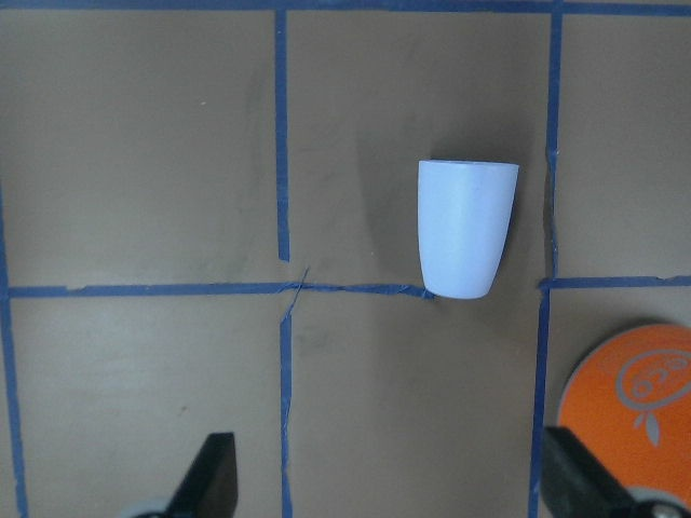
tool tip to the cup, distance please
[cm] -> My estimate: 25.0 cm.
